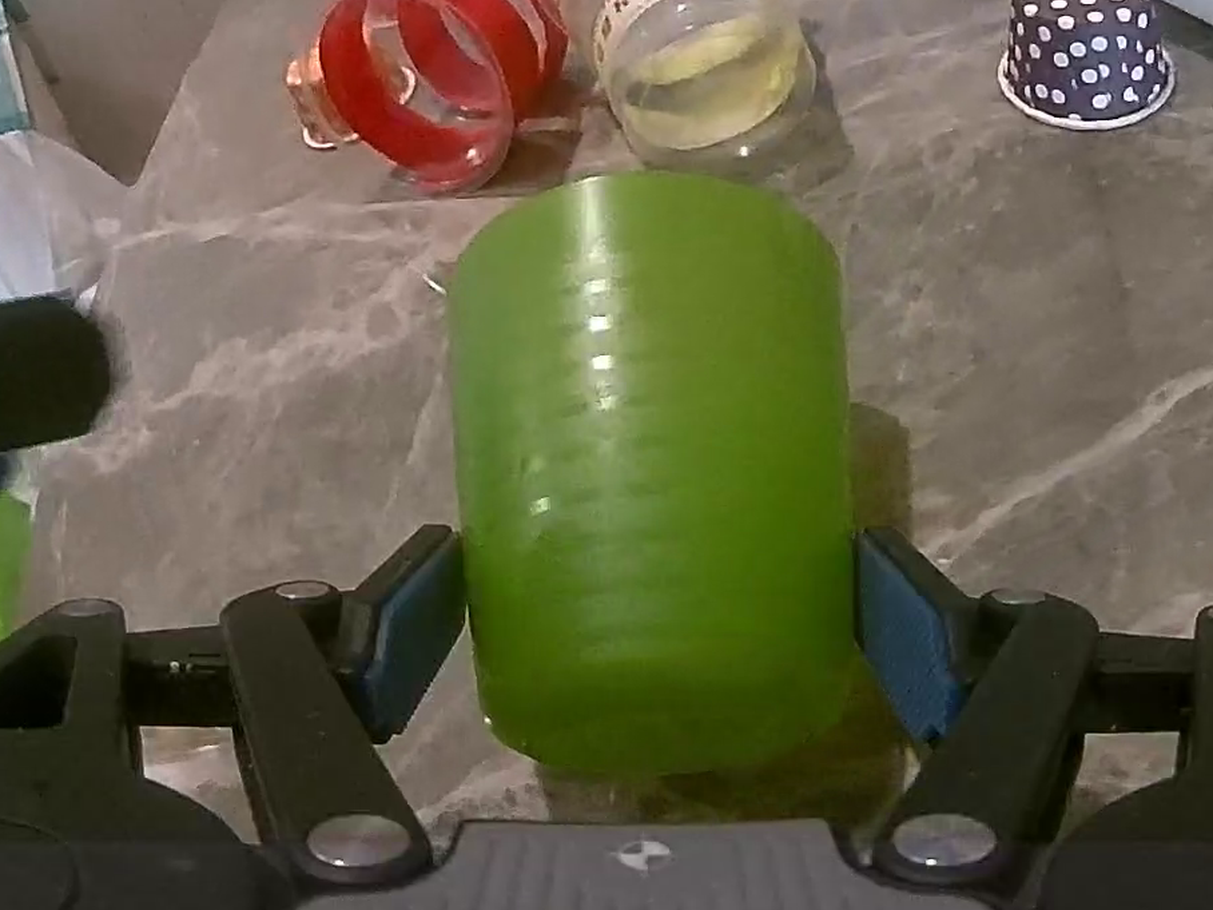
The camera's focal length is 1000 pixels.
What's your best estimate of how long the green plastic cup seen at (651, 352) is, in metres? No need to be exact. Reply in plain English.
Answer:
0.08 meters end to end.
Planning a pinch grasp: is the green plastic cup seen at (651, 352) narrower than the 0.03 meters finger gap? True or false?
Answer:
False.
Let me know the depth of the green plastic cup seen at (651, 352). Use metres. No need to be exact. Reply in plain English.
Answer:
Somewhere near 0.12 meters.
